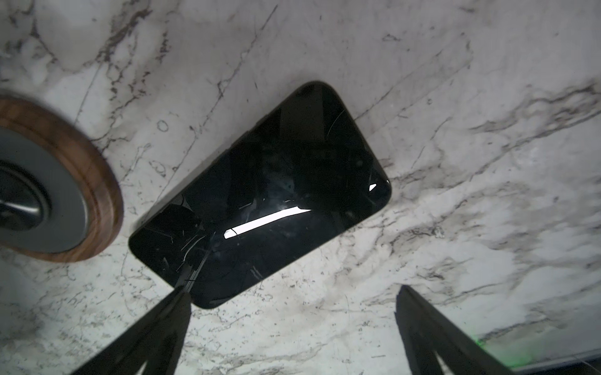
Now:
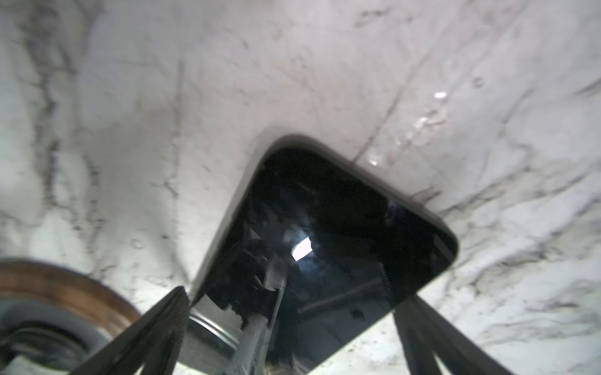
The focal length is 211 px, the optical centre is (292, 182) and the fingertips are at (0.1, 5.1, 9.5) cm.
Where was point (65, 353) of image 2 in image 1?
[31, 207]
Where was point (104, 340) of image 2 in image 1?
[79, 205]
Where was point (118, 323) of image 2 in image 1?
[102, 195]
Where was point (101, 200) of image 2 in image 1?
[154, 74]
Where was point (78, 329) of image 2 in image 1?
[54, 187]
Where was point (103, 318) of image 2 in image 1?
[91, 184]
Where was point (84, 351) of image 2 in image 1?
[48, 212]
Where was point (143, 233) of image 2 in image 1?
[174, 118]
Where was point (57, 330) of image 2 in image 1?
[32, 180]
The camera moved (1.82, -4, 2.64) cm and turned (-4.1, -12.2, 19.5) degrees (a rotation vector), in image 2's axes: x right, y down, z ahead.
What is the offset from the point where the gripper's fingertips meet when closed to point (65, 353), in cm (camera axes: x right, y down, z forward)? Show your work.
In image 1: (31, 207)
Lens distortion: small, but non-square pixels can throw off triangulation
Depth ~ 11.2 cm
Right of the camera ~ -12.1 cm
Down from the camera ~ 8.6 cm
Offset = (right, down, depth) - fingertips = (-12.1, 8.6, 11.2) - (0.1, 5.1, 9.5) = (-12.2, 3.5, 1.7) cm
Is that point where the fingertips would close? no
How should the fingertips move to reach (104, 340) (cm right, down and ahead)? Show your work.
In image 1: (79, 205)
Lens distortion: small, but non-square pixels can throw off triangulation
Depth ~ 10.9 cm
Right of the camera ~ -9.8 cm
Down from the camera ~ 7.7 cm
Offset = (right, down, depth) - fingertips = (-9.8, 7.7, 10.9) - (0.1, 5.1, 9.5) = (-9.9, 2.6, 1.4) cm
Is that point where the fingertips would close? no
